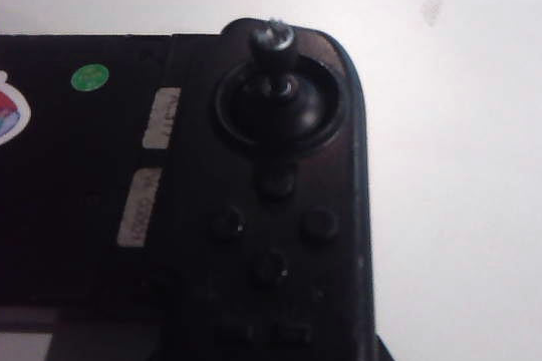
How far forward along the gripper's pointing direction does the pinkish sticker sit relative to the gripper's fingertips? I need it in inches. roughly 1.7 inches
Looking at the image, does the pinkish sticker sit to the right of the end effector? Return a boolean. false
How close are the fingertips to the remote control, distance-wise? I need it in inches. roughly 1.5 inches
